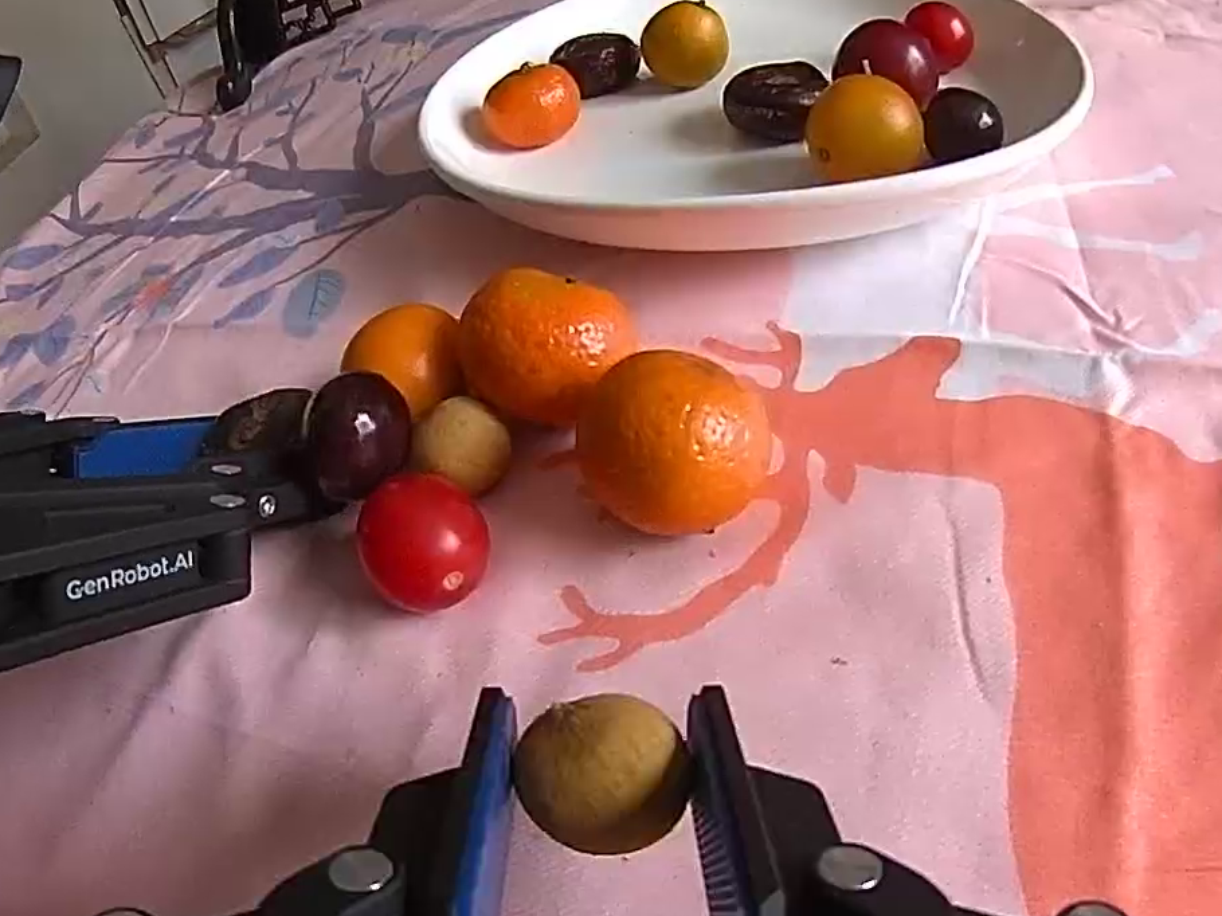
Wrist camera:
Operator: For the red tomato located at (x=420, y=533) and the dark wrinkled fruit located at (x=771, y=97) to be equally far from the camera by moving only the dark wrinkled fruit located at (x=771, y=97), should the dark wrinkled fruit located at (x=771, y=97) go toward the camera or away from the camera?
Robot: toward the camera
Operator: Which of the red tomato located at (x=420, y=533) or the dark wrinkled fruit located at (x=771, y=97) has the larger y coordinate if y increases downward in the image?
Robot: the red tomato
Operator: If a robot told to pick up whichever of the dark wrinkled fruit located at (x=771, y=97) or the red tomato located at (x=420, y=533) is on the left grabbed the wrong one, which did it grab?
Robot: the dark wrinkled fruit
